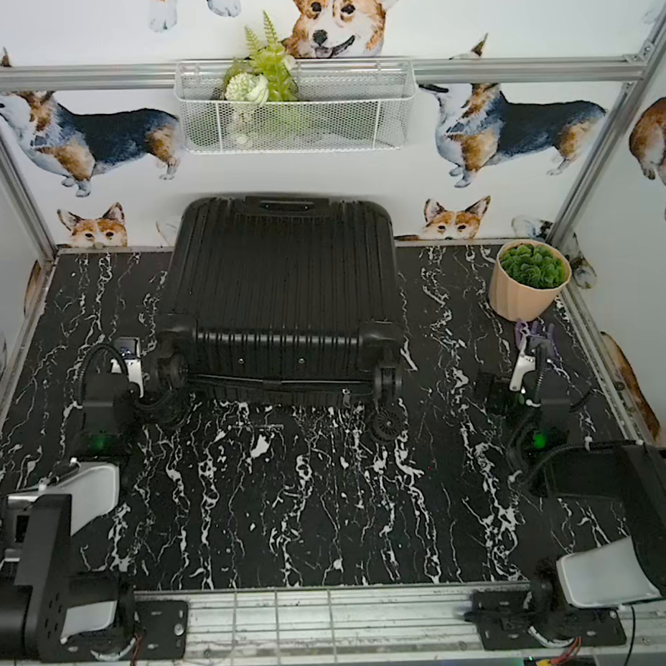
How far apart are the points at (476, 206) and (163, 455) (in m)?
0.858
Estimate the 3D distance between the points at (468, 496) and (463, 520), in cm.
4.0
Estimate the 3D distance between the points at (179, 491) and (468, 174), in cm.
85.9
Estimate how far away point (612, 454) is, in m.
0.521
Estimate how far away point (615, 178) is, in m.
1.096
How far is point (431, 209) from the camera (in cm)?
122.7
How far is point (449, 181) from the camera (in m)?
1.161
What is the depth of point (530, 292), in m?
1.009
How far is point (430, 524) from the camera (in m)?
0.846
